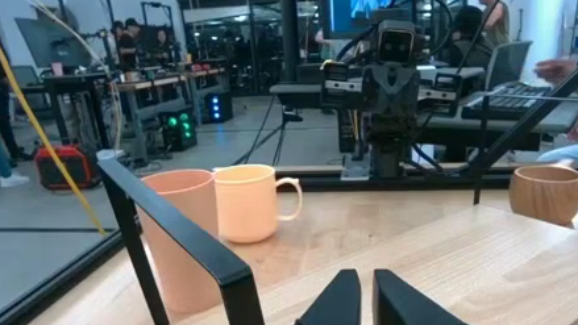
Query: If the tan mug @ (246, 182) slid straight away from the gripper, which way would it move across this image, right or left?
Result: left
Query: To slide the orange cup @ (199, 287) to the horizontal centre of the photo, which way should it move, right or left?
Result: right
Query: If this image were rotated 180 degrees, which side of the gripper would the orange cup be on, right or left?
Result: right
